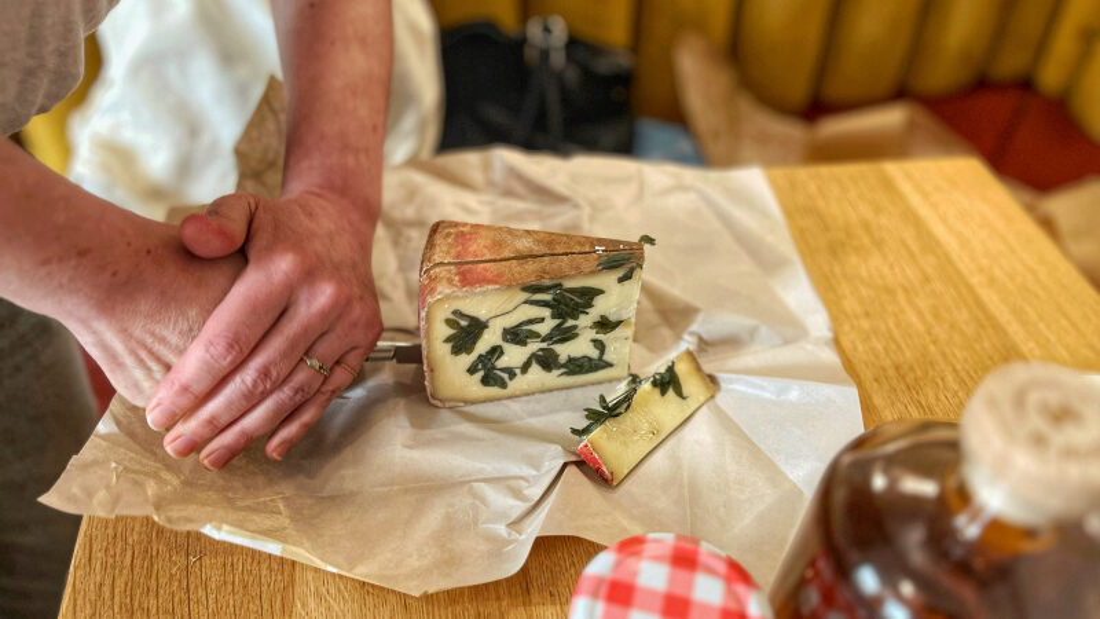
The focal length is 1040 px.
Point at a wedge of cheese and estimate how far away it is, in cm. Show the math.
Position in the image: (524, 310)
Edge pixels: (422, 323), (637, 296)
Apparent span = √((637 - 422)² + (323 - 296)²) = 217 px
True span ≈ 12.3 cm
Depth = focal length · true span / apparent span = 1040 · 12.3 / 217 = 58.9 cm
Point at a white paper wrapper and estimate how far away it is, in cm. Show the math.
Position in the image: (521, 447)
Edge pixels: (48, 502), (824, 315)
Apparent span = √((824 - 48)² + (502 - 315)²) = 798 px
True span ≈ 43.6 cm
Depth = focal length · true span / apparent span = 1040 · 43.6 / 798 = 56.8 cm
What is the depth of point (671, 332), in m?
0.65
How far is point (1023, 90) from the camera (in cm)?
138.6
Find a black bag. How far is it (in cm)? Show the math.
Position in the image: (535, 90)
Edge pixels: (444, 76), (629, 103)
Apparent span = √((629 - 444)² + (103 - 76)²) = 187 px
True span ≈ 22.2 cm
Depth = focal length · true span / apparent span = 1040 · 22.2 / 187 = 123.5 cm
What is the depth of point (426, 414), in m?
0.59
